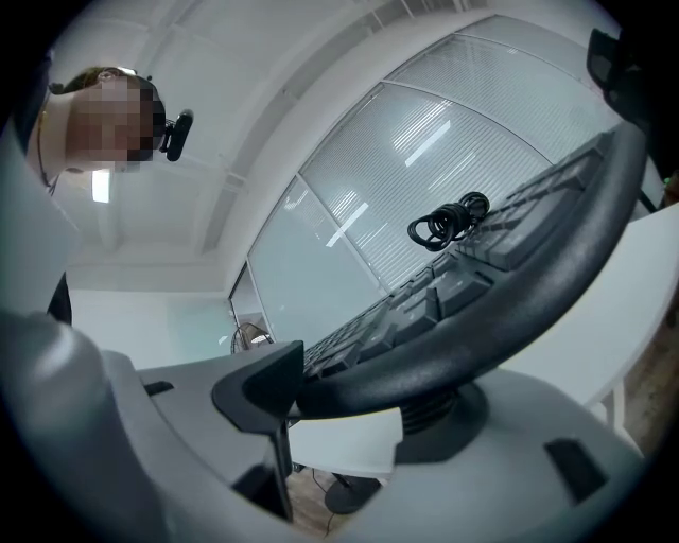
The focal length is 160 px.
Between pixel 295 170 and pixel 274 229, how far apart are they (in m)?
0.551

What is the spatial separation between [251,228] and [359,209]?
127.5 cm

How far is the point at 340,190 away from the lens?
3.229 feet

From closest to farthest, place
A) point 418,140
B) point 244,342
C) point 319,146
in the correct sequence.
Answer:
point 418,140 < point 244,342 < point 319,146

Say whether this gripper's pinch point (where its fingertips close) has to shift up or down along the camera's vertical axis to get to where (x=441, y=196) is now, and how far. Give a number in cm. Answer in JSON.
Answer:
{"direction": "up", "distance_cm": 38.1}

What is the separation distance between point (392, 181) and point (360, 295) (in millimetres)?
640

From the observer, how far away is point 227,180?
1.646 meters

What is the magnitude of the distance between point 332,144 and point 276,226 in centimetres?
82.2

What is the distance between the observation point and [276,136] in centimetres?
151.1

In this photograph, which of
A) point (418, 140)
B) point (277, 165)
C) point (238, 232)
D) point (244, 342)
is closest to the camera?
point (418, 140)

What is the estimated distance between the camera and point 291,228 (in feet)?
4.004

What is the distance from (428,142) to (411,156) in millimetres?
122

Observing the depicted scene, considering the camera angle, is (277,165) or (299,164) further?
(277,165)

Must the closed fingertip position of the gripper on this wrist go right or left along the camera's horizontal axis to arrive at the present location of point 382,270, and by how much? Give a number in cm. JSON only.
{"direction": "right", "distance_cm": 20.3}

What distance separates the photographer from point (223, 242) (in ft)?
7.071

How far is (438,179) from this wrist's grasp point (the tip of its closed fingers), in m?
0.852

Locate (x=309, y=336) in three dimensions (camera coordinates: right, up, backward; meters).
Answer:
(-0.242, -0.486, -1.059)

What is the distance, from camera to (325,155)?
3.567ft

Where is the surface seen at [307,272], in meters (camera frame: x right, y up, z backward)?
(-0.255, -0.032, -1.096)

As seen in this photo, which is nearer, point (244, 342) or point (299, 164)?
point (244, 342)

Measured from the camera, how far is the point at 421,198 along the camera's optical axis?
69.7 centimetres

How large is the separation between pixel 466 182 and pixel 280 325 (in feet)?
5.050

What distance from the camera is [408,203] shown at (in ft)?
2.405

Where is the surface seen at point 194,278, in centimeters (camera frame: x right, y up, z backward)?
(-220.0, -16.3, -186.3)

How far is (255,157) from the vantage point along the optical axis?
1.704 m

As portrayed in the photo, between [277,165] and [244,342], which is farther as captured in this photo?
[277,165]

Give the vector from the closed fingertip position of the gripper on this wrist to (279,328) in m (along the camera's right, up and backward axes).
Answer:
(-0.535, -0.460, -1.145)
